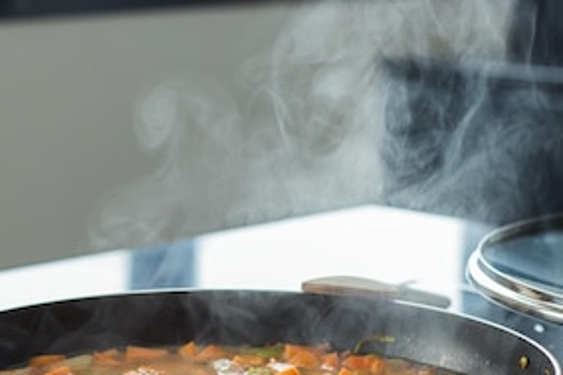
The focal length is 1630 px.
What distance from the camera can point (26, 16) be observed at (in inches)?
127

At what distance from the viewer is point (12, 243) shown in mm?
3270

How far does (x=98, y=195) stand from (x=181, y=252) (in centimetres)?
160

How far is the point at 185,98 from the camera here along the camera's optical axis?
3.58 metres

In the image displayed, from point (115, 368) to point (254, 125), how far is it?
2.63 m

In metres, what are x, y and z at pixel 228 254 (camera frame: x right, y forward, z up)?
(-0.06, 1.83, -0.08)

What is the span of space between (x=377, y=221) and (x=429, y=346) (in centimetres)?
84

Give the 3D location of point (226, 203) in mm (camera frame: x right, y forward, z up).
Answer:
(-124, 3691, -36)

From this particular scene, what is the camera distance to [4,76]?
3193mm

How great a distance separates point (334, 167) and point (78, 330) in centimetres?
279

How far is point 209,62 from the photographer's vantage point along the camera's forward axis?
11.8 ft

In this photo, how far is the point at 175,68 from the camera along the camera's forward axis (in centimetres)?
352

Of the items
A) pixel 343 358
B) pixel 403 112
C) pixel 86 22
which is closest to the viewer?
pixel 343 358

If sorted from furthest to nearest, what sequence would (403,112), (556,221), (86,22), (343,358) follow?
(403,112)
(86,22)
(556,221)
(343,358)

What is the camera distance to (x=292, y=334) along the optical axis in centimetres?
127

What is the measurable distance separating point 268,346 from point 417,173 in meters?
2.62

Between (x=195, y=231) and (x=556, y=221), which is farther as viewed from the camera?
(x=195, y=231)

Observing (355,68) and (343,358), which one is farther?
(355,68)

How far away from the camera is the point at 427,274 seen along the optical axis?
1714 millimetres

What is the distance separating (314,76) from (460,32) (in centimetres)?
38

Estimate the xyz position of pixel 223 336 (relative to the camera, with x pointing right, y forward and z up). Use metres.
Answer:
(-0.05, 1.29, -0.12)

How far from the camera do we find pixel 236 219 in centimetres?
366
